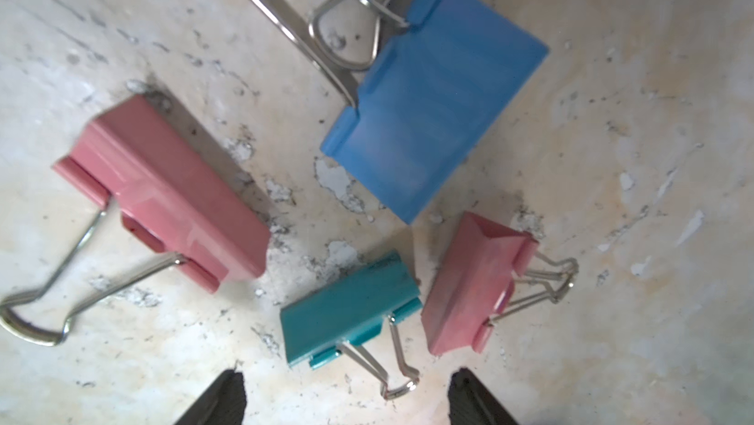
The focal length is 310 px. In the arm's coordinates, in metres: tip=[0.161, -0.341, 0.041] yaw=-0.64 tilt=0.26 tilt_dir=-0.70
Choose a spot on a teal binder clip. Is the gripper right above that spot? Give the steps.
Teal binder clip: at (336, 319)
Where the gripper would land: (342, 345)
Gap right in the image ≈ -0.001 m
Gap up in the image ≈ 0.008 m
Image right, in the arm's axes = (cos(yaw), sin(yaw)) = (cos(-0.64), sin(-0.64)) = (0.802, -0.597)
Image up, in the arm's axes = (-sin(yaw), cos(yaw)) = (0.597, 0.802)
Move = gap right × image right + gap up × image up = -0.001 × (0.802, -0.597) + 0.008 × (0.597, 0.802) = (0.004, 0.007) m
Goal = tip + move = (0.161, -0.341) + (0.004, 0.007) = (0.165, -0.334) m
Length of the move = √(0.004² + 0.007²) = 0.008 m
Lined up (within 0.02 m)? 0.008 < 0.02, so yes
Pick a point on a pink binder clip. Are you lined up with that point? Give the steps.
Pink binder clip: at (132, 162)
Where the gripper would land: (342, 345)
Gap right in the image ≈ -0.046 m
Gap up in the image ≈ 0.065 m
Image right, in the arm's axes = (cos(yaw), sin(yaw)) = (cos(-0.64), sin(-0.64)) = (0.802, -0.597)
Image up, in the arm's axes = (-sin(yaw), cos(yaw)) = (0.597, 0.802)
Move = gap right × image right + gap up × image up = -0.046 × (0.802, -0.597) + 0.065 × (0.597, 0.802) = (0.002, 0.080) m
Goal = tip + move = (0.161, -0.341) + (0.002, 0.080) = (0.163, -0.261) m
Length of the move = √(0.002² + 0.080²) = 0.080 m
Lined up (within 0.02 m)? 0.080 ≥ 0.02, so no
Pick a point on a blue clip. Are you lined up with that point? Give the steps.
Blue clip: at (450, 72)
Where the gripper would land: (342, 345)
Gap right in the image ≈ 0.029 m
Gap up in the image ≈ 0.081 m
Image right, in the arm's axes = (cos(yaw), sin(yaw)) = (cos(-0.64), sin(-0.64)) = (0.802, -0.597)
Image up, in the arm's axes = (-sin(yaw), cos(yaw)) = (0.597, 0.802)
Move = gap right × image right + gap up × image up = 0.029 × (0.802, -0.597) + 0.081 × (0.597, 0.802) = (0.072, 0.048) m
Goal = tip + move = (0.161, -0.341) + (0.072, 0.048) = (0.233, -0.293) m
Length of the move = √(0.072² + 0.048²) = 0.087 m
Lined up (within 0.02 m)? 0.087 ≥ 0.02, so no
